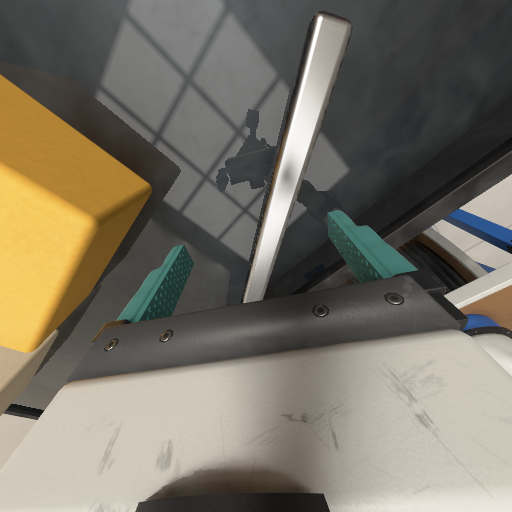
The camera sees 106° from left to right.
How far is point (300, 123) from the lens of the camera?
0.598ft

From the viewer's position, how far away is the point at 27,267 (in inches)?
6.43

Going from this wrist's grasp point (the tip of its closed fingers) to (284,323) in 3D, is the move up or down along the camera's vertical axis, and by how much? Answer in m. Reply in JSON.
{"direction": "down", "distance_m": 0.032}

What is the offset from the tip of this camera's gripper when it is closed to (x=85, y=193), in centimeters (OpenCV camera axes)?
(-13.5, -3.7, 0.2)

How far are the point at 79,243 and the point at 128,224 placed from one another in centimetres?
8.8

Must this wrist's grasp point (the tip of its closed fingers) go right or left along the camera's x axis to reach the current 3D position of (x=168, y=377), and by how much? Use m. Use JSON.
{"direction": "left", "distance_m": 0.023}

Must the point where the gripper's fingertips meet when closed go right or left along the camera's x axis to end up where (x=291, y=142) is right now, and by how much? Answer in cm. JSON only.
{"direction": "right", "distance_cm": 3.5}

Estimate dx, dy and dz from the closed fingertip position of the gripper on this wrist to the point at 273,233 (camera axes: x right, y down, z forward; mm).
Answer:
(23, -16, 95)

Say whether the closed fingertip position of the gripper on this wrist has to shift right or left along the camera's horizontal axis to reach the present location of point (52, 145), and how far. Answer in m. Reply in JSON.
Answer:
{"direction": "left", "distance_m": 0.170}

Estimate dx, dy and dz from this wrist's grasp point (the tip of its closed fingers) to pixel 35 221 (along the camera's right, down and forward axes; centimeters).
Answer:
(-15.9, -1.2, -1.2)

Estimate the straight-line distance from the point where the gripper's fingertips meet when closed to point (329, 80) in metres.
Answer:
0.152

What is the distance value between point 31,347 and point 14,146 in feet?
0.757

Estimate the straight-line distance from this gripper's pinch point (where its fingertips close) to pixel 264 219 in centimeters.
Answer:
9.3

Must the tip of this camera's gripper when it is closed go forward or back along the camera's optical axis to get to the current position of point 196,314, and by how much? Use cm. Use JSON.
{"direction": "back", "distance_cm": 8.3}

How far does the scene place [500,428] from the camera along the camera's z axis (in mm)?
31

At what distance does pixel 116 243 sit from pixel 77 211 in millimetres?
116

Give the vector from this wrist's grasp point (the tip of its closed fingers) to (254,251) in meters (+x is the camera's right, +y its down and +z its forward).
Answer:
(-0.002, 0.006, 0.116)

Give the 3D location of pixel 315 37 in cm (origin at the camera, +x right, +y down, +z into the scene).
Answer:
(4.7, -17.1, 15.2)

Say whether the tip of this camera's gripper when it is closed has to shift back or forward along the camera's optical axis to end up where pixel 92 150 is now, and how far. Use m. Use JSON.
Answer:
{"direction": "forward", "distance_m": 0.041}

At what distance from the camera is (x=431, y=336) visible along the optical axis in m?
0.045
